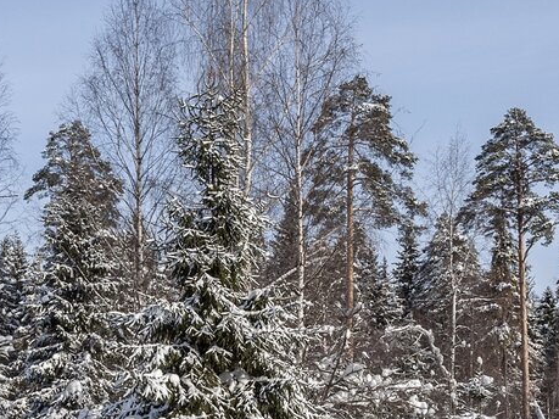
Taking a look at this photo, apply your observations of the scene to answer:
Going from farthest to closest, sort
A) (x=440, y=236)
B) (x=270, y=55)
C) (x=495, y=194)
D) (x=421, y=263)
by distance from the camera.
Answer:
(x=421, y=263) > (x=440, y=236) > (x=495, y=194) > (x=270, y=55)

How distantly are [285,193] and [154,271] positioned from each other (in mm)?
3202

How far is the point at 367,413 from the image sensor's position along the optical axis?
60.3ft

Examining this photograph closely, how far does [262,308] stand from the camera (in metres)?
11.9

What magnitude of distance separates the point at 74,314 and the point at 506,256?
13.6 meters

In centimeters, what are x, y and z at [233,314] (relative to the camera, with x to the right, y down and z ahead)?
(-70, 161, 1180)

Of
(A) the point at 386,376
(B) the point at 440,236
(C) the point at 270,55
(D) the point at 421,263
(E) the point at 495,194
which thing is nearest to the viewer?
(C) the point at 270,55

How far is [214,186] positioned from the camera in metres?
12.4

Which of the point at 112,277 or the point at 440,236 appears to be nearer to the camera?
the point at 112,277

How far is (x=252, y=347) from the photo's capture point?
468 inches

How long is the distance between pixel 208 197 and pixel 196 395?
3.11 metres

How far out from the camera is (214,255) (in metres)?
12.0

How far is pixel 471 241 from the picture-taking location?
101 feet

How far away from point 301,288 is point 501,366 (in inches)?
804

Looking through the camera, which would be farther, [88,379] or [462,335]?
[462,335]

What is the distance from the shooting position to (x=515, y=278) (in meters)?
25.1

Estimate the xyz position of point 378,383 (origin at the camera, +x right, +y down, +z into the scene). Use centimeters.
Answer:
(244, 429, 1899)

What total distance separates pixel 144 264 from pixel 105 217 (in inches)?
164

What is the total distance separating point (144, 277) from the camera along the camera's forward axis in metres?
16.2

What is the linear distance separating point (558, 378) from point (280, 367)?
27.7m

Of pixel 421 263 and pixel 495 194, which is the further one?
pixel 421 263

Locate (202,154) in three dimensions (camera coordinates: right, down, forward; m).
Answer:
(-1.20, -0.84, 12.48)

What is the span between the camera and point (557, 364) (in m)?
37.6
